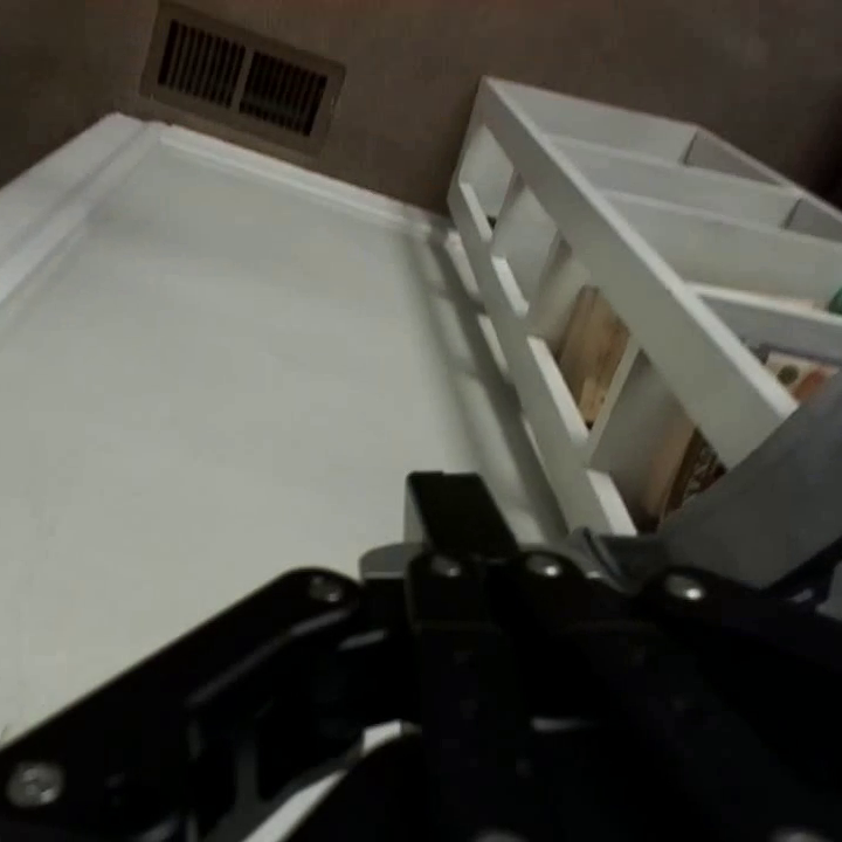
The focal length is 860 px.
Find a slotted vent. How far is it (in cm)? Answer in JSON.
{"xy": [226, 74], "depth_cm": 128.1}
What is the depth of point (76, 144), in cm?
108.8
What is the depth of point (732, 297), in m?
0.566
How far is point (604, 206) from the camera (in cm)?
71.9
